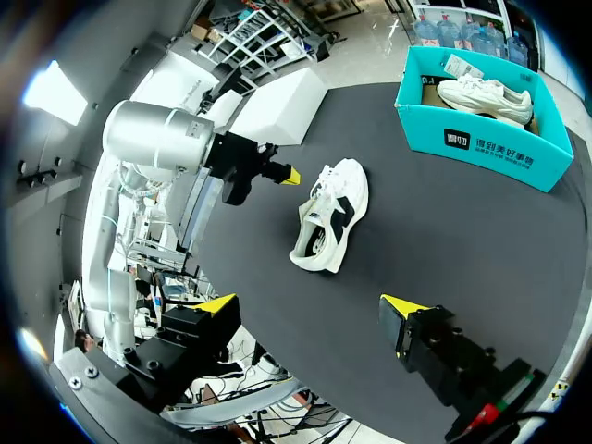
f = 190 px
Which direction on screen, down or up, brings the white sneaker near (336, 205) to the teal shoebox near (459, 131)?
Up.
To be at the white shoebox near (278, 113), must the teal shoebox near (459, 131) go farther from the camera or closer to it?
Farther.
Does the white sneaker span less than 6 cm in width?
No.
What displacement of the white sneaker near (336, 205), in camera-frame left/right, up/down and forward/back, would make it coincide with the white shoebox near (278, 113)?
Left: 15.8 cm, then up: 32.8 cm, then forward: 14.2 cm.
